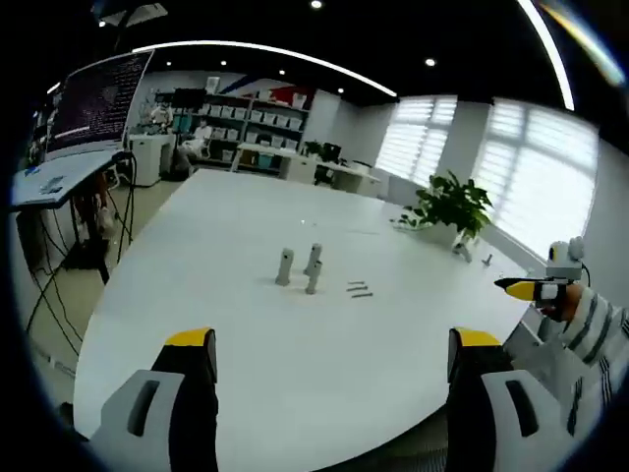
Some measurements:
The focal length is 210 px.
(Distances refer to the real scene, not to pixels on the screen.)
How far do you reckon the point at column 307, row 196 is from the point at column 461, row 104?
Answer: 307.5 cm
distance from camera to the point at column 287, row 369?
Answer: 19.4 cm
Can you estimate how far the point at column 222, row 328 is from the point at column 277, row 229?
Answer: 27.5 cm
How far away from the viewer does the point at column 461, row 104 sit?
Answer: 210.2 cm
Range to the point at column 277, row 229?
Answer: 45.5 cm
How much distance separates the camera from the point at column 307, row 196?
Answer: 69.6 cm
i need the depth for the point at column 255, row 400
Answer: 15.2 cm
